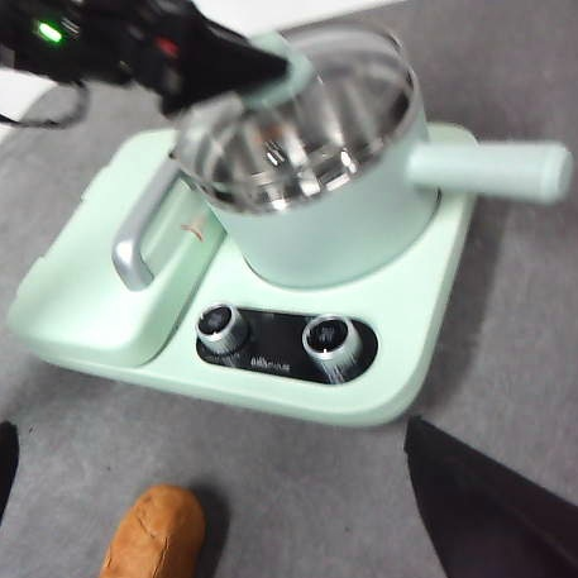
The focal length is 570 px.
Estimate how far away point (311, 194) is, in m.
0.337
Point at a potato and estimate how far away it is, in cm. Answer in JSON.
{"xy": [148, 565], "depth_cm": 34.5}
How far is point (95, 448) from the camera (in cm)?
48.1
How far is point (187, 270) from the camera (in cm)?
44.8
